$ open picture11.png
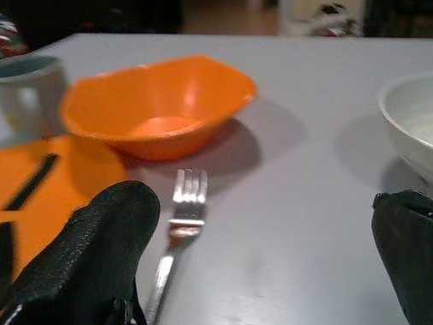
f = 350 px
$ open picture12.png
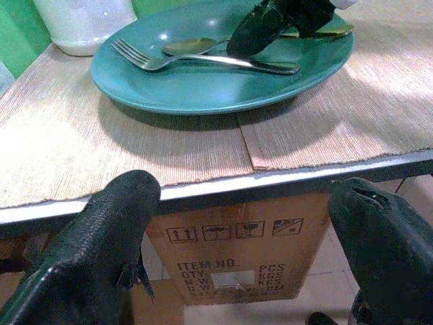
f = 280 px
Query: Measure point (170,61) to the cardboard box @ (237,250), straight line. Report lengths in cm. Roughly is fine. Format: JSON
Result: {"result_cm": 37}
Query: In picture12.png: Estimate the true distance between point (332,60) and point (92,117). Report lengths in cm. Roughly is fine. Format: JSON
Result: {"result_cm": 21}
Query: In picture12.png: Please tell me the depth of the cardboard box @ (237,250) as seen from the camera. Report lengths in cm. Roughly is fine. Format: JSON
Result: {"result_cm": 52}
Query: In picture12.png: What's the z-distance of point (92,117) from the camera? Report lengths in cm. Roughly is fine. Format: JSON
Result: {"result_cm": 24}
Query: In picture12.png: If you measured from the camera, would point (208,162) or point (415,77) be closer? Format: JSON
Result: {"result": "point (208,162)"}
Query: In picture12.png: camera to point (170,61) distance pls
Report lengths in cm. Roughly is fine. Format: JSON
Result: {"result_cm": 28}
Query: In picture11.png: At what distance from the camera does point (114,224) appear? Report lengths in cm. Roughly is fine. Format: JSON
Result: {"result_cm": 8}
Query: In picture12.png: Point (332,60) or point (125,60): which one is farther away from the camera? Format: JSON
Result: {"result": "point (125,60)"}
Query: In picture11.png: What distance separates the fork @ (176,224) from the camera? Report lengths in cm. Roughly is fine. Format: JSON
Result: {"result_cm": 28}
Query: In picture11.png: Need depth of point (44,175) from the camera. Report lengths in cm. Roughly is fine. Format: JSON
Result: {"result_cm": 35}
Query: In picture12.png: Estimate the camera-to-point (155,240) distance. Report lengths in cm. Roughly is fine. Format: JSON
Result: {"result_cm": 47}
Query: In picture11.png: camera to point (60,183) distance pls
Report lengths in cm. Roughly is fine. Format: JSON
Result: {"result_cm": 33}
